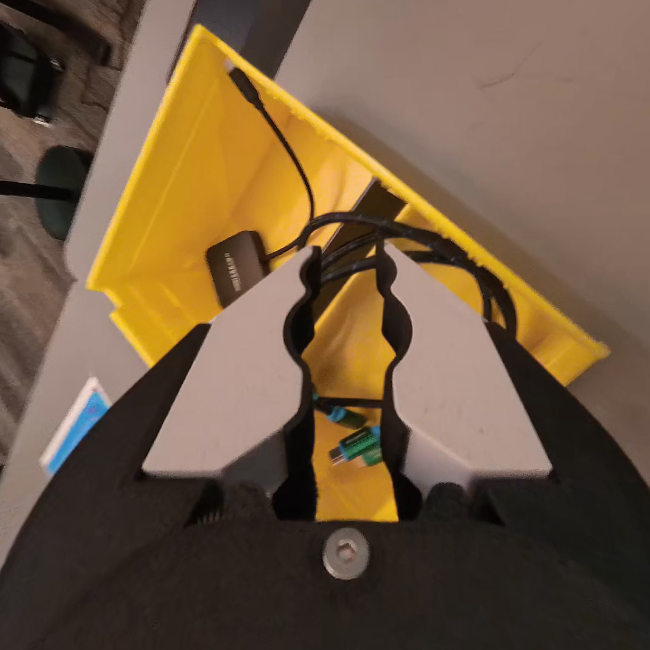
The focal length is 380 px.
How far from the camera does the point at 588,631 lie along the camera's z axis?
0.146 feet

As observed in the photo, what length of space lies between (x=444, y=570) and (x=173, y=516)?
0.039 meters

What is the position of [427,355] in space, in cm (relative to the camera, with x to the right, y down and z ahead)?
(2.3, 0.6, 8.4)

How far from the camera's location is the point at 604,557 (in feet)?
0.175

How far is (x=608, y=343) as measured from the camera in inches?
9.11

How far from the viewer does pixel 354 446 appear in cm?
28.3

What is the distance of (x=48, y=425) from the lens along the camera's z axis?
62.9 cm

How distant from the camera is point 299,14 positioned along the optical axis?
11.36 inches

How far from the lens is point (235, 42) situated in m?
0.323

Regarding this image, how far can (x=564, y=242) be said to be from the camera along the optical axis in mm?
231

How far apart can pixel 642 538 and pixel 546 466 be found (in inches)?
0.55

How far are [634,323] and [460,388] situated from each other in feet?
0.719

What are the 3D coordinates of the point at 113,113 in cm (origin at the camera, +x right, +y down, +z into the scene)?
(-23.2, -23.8, 41.8)

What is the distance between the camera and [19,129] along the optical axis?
175.1 cm

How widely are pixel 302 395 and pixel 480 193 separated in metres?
0.231

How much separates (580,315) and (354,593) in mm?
251

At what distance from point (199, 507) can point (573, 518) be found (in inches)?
2.21

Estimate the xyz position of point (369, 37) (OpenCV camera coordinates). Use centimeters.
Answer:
(3.4, -21.7, 26.4)
